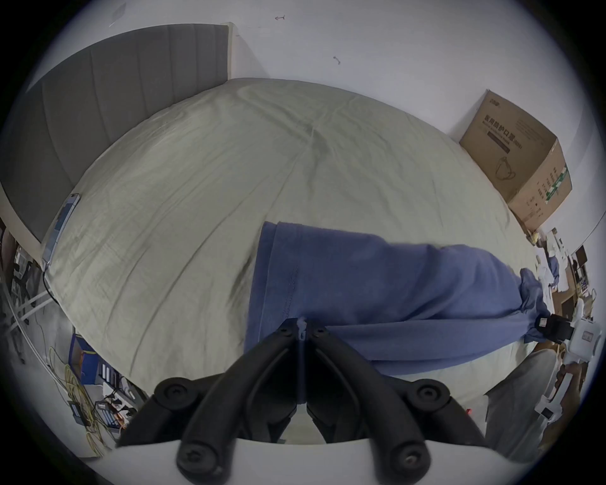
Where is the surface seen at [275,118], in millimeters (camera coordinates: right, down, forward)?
(-61, -271, 325)

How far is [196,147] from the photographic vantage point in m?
0.24

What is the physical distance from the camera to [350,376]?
0.182 feet

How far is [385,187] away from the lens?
24.4 cm

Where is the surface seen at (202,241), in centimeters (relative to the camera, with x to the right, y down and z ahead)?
(-9.5, -0.2, 15.3)

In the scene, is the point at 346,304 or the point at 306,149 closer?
the point at 346,304

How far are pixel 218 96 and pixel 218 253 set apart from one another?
605mm

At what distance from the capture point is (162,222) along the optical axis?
157 millimetres

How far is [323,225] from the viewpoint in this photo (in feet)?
0.60

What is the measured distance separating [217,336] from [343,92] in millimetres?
979

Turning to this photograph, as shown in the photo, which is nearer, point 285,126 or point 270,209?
point 270,209

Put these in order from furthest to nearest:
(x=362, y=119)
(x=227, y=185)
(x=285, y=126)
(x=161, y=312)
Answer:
(x=362, y=119) → (x=285, y=126) → (x=227, y=185) → (x=161, y=312)

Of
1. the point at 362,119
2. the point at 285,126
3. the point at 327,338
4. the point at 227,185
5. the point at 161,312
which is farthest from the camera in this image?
the point at 362,119

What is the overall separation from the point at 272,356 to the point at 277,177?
19.7 centimetres

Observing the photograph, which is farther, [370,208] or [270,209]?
[370,208]

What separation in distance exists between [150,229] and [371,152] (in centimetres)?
37.0

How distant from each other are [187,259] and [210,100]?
549 mm

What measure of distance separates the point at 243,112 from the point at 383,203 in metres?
0.37

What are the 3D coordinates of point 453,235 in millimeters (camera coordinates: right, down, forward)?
(237, -12, 220)

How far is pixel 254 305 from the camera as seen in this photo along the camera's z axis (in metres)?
0.13

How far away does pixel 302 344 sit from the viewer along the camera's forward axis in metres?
0.09

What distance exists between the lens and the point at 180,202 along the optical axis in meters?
0.17

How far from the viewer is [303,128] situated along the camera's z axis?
30.9cm
